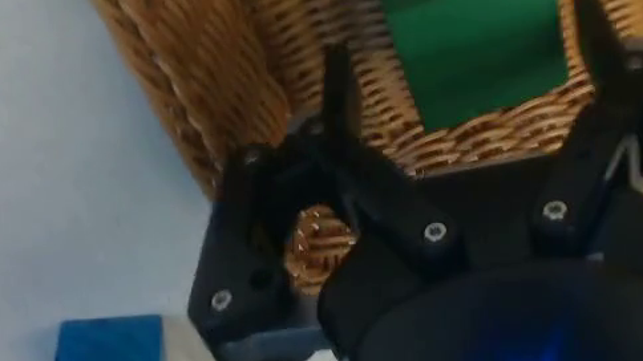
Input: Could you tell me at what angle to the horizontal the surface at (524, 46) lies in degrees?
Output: Approximately 2°
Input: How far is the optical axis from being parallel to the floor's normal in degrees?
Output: Approximately 43°
